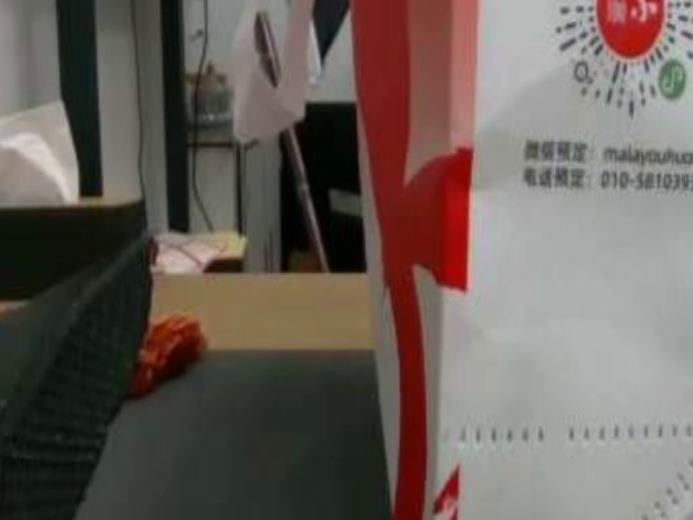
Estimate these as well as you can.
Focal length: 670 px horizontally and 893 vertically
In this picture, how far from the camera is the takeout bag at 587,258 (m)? about 0.181 metres
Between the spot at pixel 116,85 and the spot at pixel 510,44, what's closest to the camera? the spot at pixel 510,44
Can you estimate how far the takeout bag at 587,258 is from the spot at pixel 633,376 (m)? about 0.029 metres
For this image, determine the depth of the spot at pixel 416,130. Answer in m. about 0.207 metres
